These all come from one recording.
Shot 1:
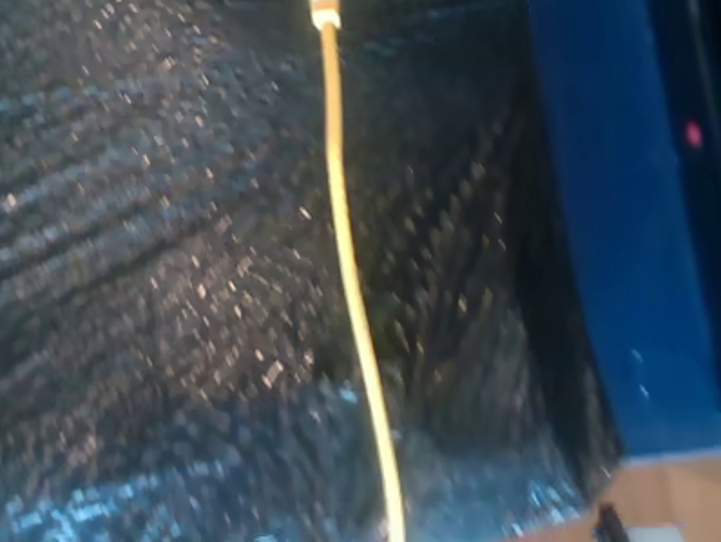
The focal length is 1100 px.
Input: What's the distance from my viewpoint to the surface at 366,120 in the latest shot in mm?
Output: approx. 489 mm
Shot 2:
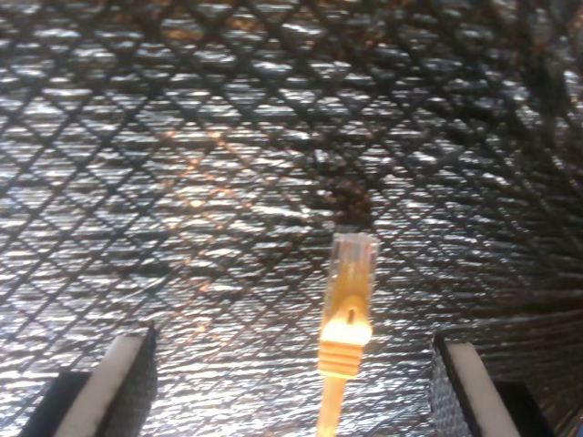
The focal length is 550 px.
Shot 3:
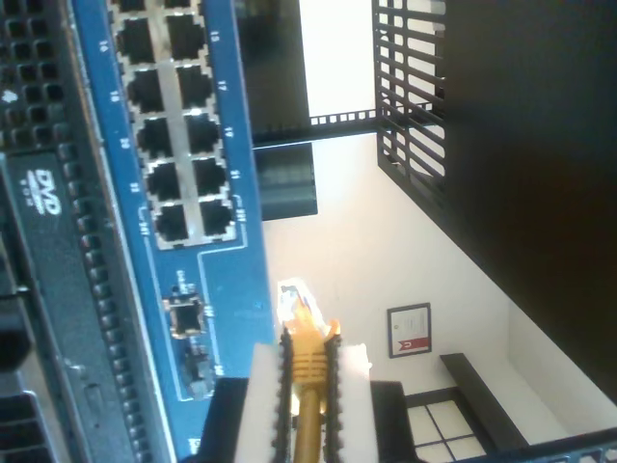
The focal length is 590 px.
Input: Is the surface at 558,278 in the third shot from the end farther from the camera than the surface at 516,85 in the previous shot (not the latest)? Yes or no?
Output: yes
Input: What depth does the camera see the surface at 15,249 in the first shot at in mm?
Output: approx. 459 mm
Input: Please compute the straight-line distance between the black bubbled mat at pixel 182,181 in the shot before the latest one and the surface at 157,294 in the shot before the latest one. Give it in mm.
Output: approx. 35 mm
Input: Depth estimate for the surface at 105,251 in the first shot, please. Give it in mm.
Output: approx. 464 mm
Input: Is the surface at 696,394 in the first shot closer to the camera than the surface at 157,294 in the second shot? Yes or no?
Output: no
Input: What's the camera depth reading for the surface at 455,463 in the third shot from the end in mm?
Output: approx. 455 mm
